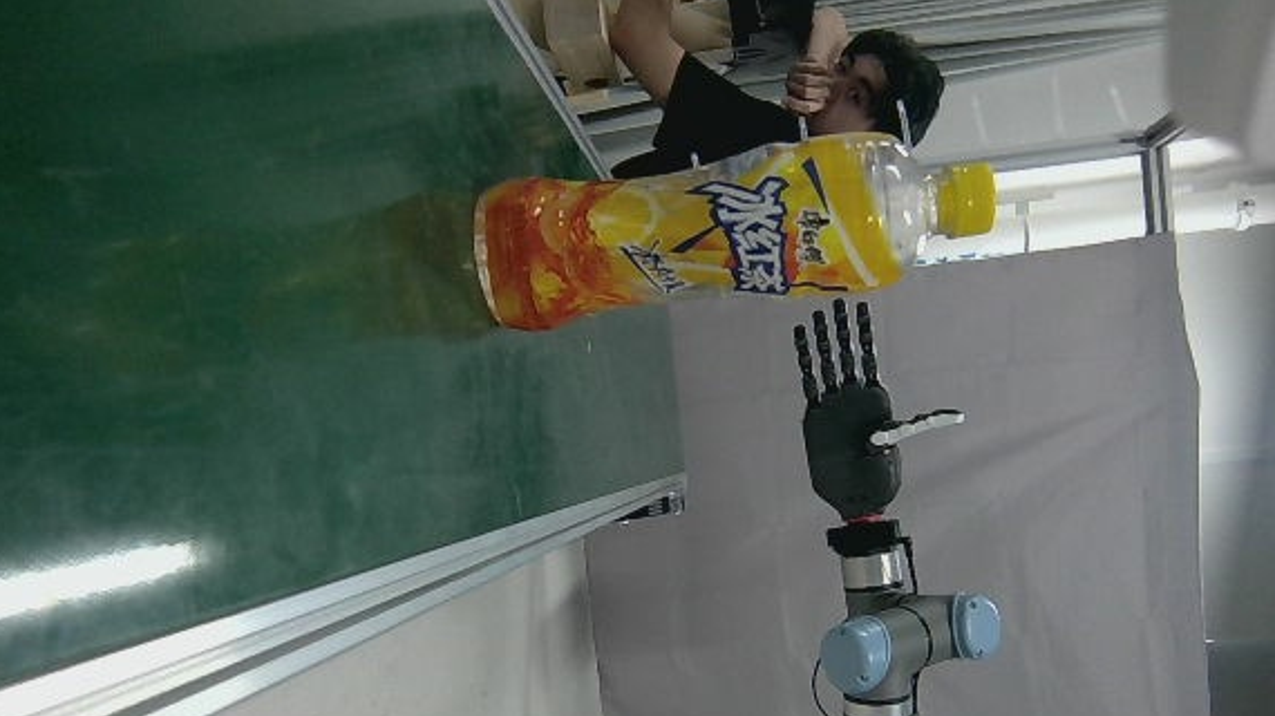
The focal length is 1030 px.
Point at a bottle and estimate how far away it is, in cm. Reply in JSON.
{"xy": [828, 215], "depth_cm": 40.8}
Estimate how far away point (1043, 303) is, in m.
1.524
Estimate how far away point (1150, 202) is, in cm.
150.8
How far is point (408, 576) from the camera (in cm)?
31.5
